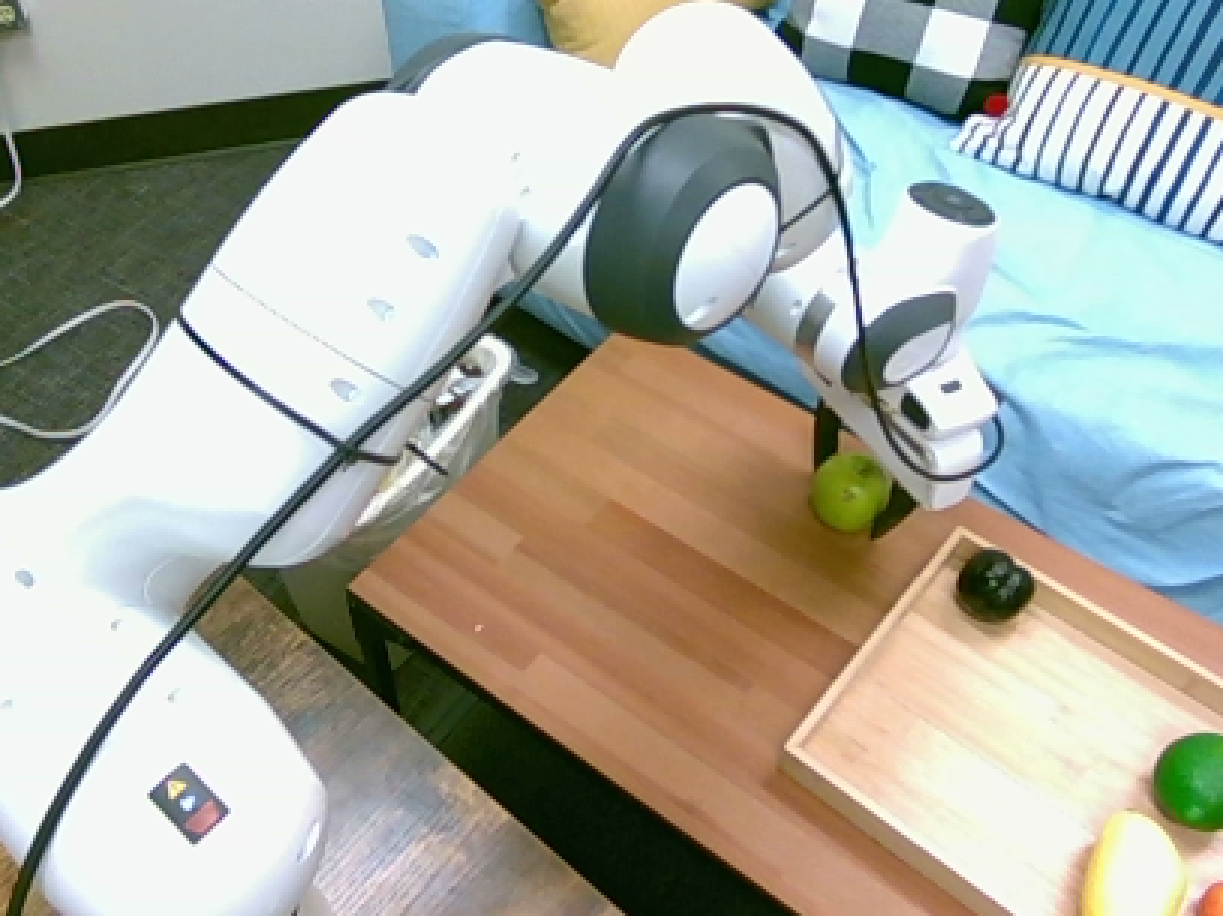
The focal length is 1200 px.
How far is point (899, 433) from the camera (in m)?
1.01
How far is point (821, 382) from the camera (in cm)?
109.4
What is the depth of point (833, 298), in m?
0.87
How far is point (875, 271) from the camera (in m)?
0.87
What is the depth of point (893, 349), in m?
0.85
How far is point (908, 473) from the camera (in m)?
1.01
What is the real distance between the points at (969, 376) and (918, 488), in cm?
10.3
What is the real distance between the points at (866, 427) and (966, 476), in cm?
9.9
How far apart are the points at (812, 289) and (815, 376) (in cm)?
23.6
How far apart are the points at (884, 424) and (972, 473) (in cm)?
8.2
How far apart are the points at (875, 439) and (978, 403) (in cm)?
10.7
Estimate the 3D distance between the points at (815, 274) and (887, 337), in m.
0.07
